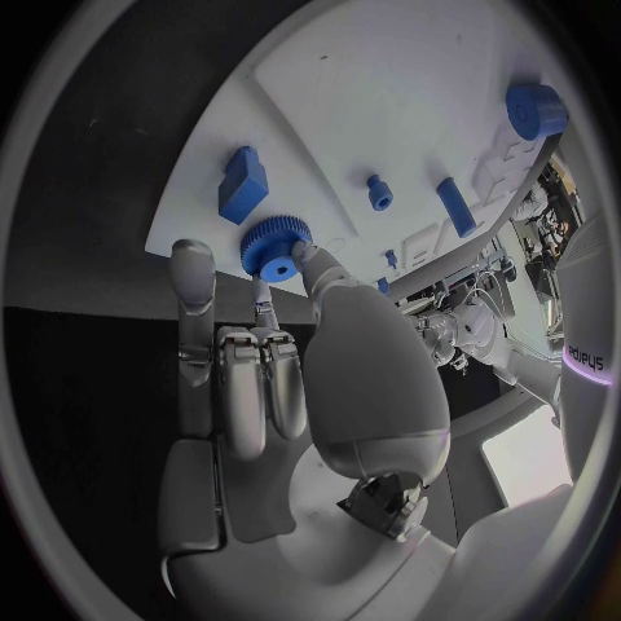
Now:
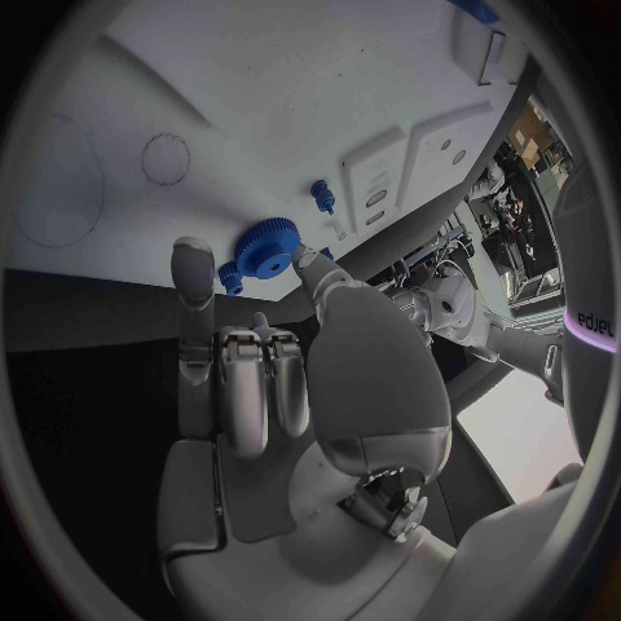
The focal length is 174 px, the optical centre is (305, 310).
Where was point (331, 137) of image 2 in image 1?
[401, 235]
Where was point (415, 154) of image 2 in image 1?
[446, 232]
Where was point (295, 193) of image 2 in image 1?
[377, 255]
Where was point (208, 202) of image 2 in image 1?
[340, 260]
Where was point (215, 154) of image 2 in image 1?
[352, 245]
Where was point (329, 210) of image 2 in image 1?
[394, 267]
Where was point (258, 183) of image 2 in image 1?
[363, 253]
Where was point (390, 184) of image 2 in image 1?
[429, 246]
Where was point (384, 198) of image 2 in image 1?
[425, 253]
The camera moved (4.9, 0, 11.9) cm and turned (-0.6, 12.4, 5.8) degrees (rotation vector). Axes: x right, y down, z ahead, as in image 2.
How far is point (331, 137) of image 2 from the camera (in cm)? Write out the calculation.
Match in image 1: (401, 235)
Lens distortion: too large to triangulate
Estimated depth ~ 8.6 cm
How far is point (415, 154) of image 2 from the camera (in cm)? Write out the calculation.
Match in image 1: (446, 232)
Lens distortion: too large to triangulate
Estimated depth ~ 11.2 cm
